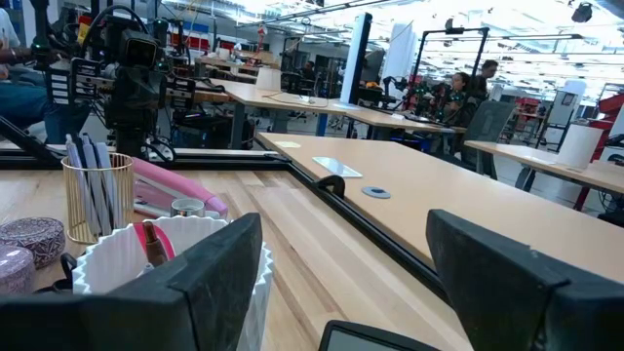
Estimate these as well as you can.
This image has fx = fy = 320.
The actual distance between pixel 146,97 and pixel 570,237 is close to 91.3 centimeters.
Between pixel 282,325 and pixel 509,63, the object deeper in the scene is pixel 509,63.
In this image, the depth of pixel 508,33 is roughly 435.8 centimeters.
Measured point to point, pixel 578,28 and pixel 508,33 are 80.4 centimeters apart.
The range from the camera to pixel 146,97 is 47.4 centimeters.
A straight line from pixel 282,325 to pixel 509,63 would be 523.8 centimeters long.
